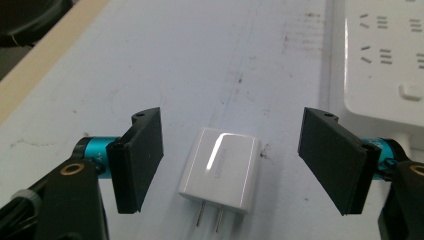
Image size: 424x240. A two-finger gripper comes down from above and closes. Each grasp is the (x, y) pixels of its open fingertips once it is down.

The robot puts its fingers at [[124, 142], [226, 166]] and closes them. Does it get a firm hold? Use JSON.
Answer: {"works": false, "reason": "finger_hits_object"}

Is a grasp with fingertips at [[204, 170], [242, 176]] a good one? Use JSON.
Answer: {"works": false, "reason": "too_narrow"}

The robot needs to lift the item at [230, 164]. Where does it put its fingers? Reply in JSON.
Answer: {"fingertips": [[179, 162], [271, 185]]}

